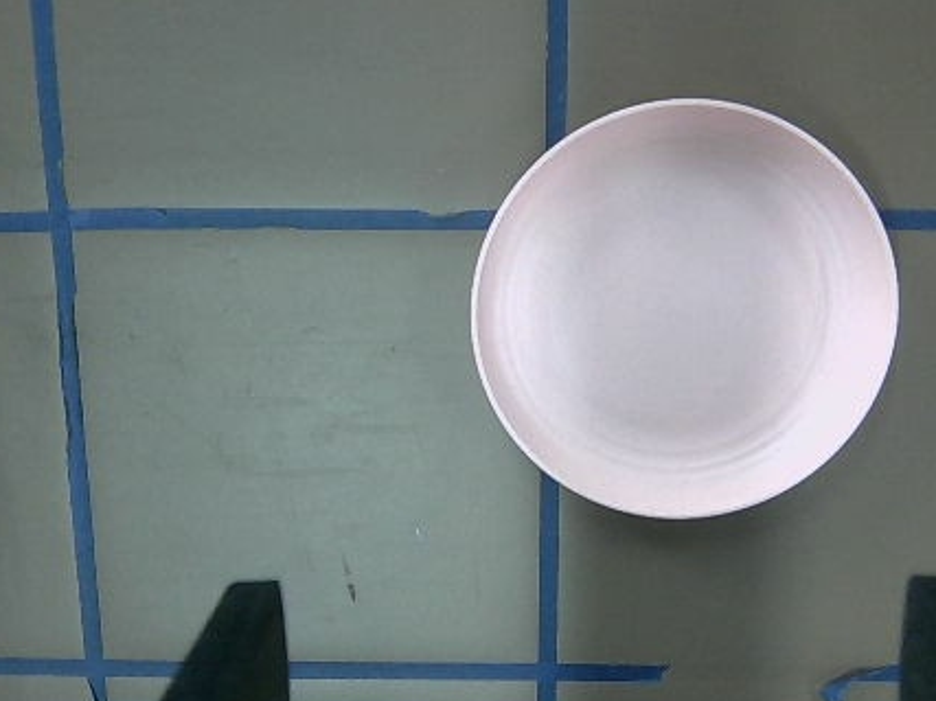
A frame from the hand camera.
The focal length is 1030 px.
Question: Could you tell me the width of the bowl at (687, 285)?
A) 0.103 metres
B) 0.195 metres
C) 0.703 metres
D) 0.371 metres
Answer: B

Question: What's the camera's distance to the bowl at (687, 285)?
A) 1.615 metres
B) 0.890 metres
C) 0.490 metres
D) 0.270 metres
Answer: C

